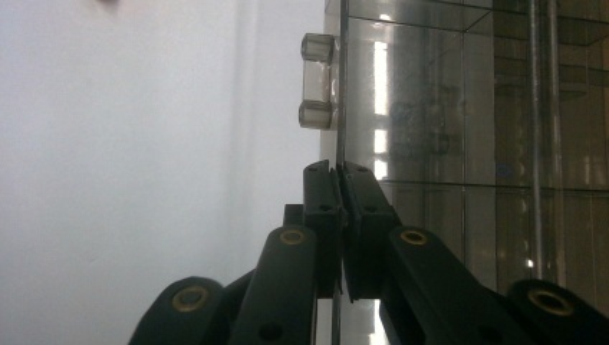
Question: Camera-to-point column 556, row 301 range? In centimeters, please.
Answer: 5.8

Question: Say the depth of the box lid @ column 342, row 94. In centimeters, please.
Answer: 9.8

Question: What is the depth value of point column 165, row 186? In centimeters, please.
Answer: 18.4

